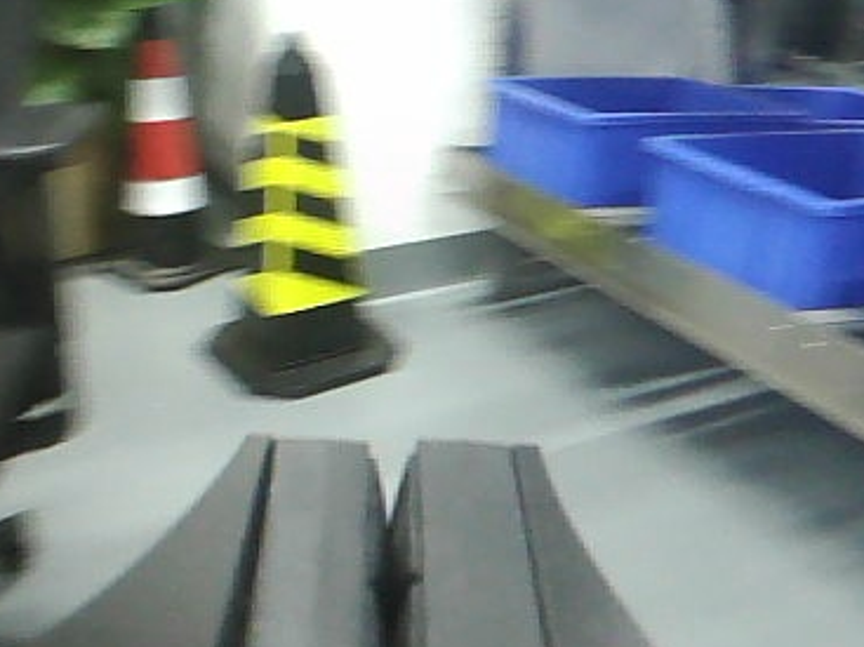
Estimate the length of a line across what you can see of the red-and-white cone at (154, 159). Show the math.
Physical size ≈ 52.9 cm
Edge pixels: (138, 42), (172, 287)
Apparent size = sqrt((172 - 138)^2 + (287 - 42)^2) = 247 px
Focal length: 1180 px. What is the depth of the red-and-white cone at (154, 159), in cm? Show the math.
Distance = focal length * physical size / apparent size = 1180 * 52.9 / 247 = 252.7 cm
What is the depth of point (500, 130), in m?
2.12
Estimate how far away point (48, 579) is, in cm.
161.1
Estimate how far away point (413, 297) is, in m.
2.52
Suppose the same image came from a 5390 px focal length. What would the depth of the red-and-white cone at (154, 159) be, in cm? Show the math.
Distance = focal length * physical size / apparent size = 5390 * 52.9 / 247 = 1154.4 cm
